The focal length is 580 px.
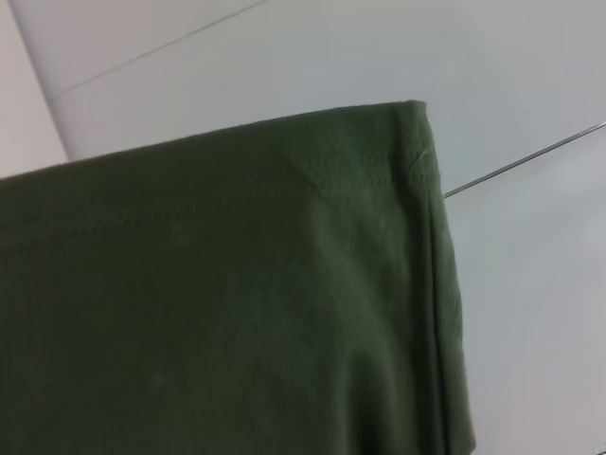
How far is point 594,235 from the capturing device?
0.75 metres

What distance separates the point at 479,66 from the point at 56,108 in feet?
1.98

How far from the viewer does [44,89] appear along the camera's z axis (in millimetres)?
850

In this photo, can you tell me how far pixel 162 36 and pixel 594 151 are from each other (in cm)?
61.5

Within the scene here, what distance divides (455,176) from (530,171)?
0.09m

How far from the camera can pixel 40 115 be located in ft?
2.67

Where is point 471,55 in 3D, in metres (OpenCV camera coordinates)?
(0.240, -0.242, 0.802)

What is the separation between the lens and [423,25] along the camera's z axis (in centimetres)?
81.8

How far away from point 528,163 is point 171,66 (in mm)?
513

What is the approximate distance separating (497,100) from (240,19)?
1.250 feet

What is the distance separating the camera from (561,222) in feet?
2.47

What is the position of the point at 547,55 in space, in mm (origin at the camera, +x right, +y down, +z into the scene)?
(339, -238, 788)

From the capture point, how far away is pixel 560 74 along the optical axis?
0.78 m

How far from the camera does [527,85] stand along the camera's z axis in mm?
786

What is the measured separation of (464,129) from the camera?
79.2 cm

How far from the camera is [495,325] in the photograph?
0.75 m

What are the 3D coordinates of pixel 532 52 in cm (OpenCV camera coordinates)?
(32.0, -24.3, 79.1)

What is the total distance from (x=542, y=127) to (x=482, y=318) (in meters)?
0.27
